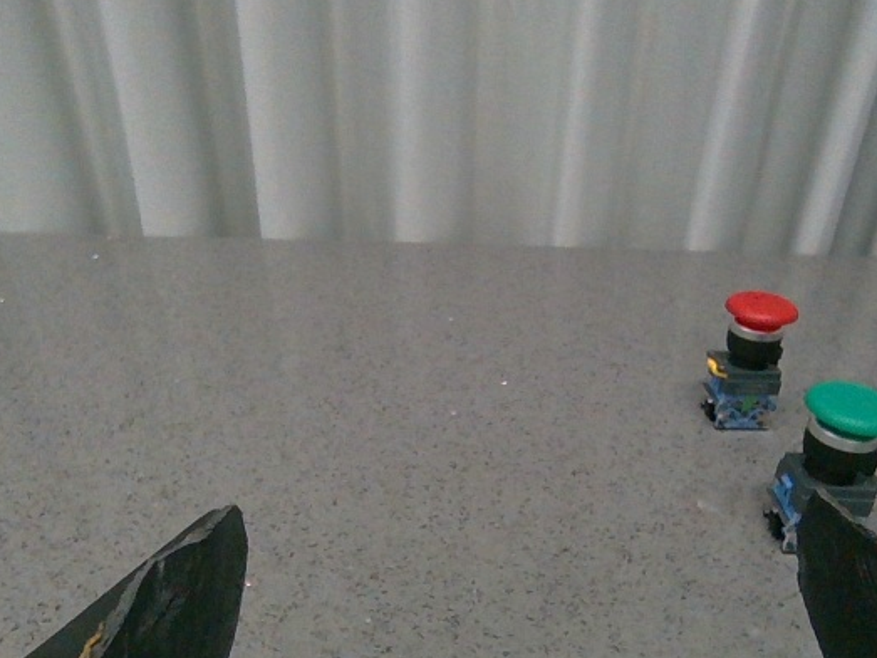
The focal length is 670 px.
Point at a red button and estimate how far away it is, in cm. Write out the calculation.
Position in the image: (760, 311)
Opposite edges: (730, 311), (797, 311)
Apparent size = 797 - 730 = 67 px
True size ≈ 3.6 cm
Depth = focal length * true size / apparent size = 670 * 3.6 / 67 = 36.0 cm
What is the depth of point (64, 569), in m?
0.29
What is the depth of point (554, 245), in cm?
69.4
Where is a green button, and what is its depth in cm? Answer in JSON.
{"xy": [857, 412], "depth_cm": 27.5}
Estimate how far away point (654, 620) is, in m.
0.28
